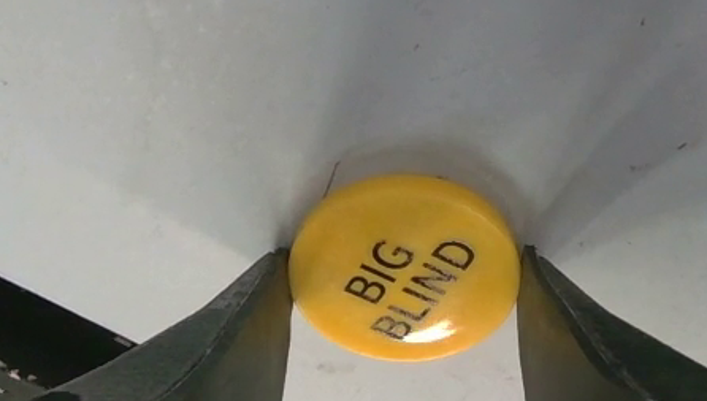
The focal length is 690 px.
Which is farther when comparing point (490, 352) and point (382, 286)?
point (490, 352)

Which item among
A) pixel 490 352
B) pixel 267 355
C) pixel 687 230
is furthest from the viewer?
pixel 490 352

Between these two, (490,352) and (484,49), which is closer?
(484,49)

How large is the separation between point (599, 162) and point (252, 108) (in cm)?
6.9

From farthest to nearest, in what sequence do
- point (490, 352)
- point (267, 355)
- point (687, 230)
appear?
point (490, 352), point (687, 230), point (267, 355)

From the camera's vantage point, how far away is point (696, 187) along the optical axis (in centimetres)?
13.6

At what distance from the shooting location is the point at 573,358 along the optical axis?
9.5 cm

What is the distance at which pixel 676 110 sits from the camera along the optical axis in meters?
0.126

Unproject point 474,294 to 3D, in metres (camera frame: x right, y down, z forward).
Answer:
(0.026, 0.020, 0.146)

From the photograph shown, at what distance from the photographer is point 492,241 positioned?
139mm

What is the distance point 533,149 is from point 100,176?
0.286 feet

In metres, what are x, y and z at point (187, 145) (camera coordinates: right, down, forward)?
(-0.032, -0.011, 0.137)

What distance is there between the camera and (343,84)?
5.00 inches

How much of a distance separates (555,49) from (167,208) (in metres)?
0.085

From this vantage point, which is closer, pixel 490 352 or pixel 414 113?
pixel 414 113

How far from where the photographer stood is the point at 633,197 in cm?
13.8

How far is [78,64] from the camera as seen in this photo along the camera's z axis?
0.420ft

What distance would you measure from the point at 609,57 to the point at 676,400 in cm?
7.0

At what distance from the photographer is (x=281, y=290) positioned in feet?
0.441

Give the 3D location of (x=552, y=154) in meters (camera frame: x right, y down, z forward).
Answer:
(0.040, -0.009, 0.133)

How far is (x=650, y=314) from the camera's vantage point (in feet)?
0.518

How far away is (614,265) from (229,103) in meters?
0.090

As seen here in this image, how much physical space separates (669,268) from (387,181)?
0.069 metres
